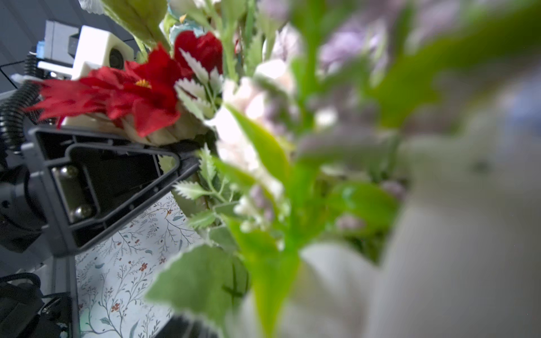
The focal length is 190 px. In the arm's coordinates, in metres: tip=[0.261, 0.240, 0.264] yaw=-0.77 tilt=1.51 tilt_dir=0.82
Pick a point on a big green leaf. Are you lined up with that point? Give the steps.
Big green leaf: pixel (203, 283)
Where the gripper would land if it went straight down: below the picture
Error right in the picture ≈ -0.017 m
Error up in the picture ≈ -0.014 m (measured parallel to the ground, though from here the point appears above the landing spot)
Picture right, in the arm's axes = (cos(yaw), sin(yaw)) = (cos(-0.77), sin(-0.77)) = (0.718, -0.696)
Picture up, in the arm's axes = (-sin(yaw), cos(yaw)) = (0.696, 0.718)
Move = error right * picture right + error up * picture up = -0.017 * (0.718, -0.696) + (-0.014) * (0.696, 0.718) = (-0.022, 0.002) m
New position = tip + move = (0.261, 0.240) + (-0.022, 0.002) = (0.239, 0.242) m
Length of the move = sqrt((-0.022)^2 + 0.002^2) = 0.022 m
Lined up (within 0.02 m)? 0.022 >= 0.02, so no
